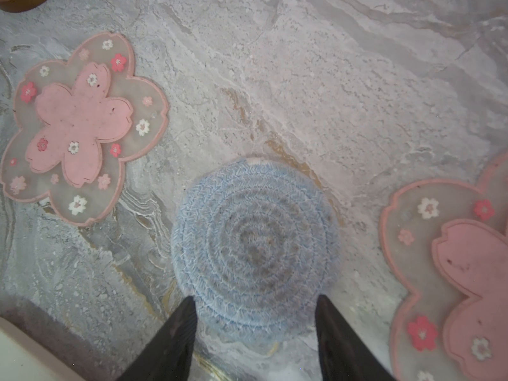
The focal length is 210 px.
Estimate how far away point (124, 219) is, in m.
0.158
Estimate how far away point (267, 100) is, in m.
0.155
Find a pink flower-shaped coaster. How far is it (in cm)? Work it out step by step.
Pixel: (92, 112)
Opposite edges: (26, 202), (132, 49)
Apparent size = √((132 − 26)² + (202 − 49)²) = 186 px
True size ≈ 14.5 cm
Distance from the camera = focal length × true size ÷ apparent size = 210 × 14.5 ÷ 186 = 16.4 cm
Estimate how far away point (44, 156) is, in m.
0.178
